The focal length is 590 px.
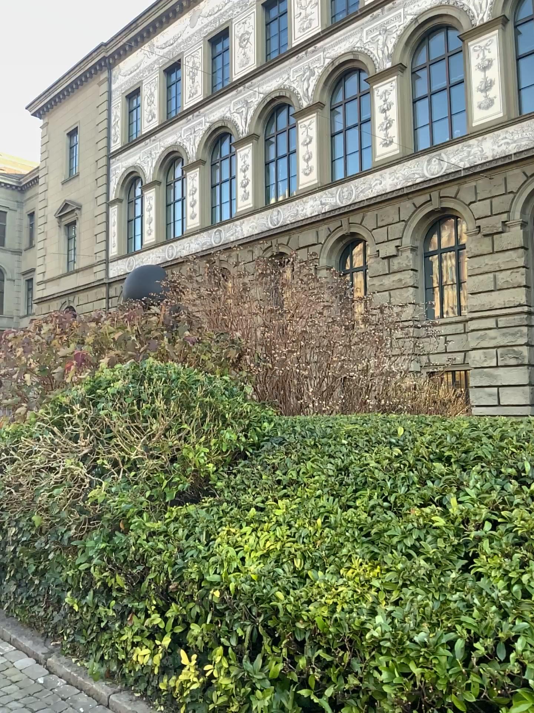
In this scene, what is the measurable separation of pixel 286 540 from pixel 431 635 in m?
0.98

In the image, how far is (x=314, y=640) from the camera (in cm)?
256

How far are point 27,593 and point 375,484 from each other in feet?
9.15

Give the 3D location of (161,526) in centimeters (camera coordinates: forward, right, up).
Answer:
(361, -64, -108)

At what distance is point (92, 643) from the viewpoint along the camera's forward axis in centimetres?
379

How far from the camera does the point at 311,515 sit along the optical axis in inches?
126

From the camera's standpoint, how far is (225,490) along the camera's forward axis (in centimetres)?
380

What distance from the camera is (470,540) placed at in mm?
2586

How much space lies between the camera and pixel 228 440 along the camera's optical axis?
4.25 meters

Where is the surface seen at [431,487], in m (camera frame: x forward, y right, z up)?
(3.05, 0.85, -0.71)

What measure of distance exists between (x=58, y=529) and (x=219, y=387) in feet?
5.06

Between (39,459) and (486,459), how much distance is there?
3309 millimetres

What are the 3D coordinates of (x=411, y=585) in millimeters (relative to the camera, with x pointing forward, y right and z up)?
(2500, 616, -996)

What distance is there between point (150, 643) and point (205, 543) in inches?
24.6

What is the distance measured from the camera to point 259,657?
9.04 feet

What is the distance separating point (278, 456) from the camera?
4004 millimetres

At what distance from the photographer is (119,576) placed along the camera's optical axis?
142 inches

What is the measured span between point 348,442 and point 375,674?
1.75 metres
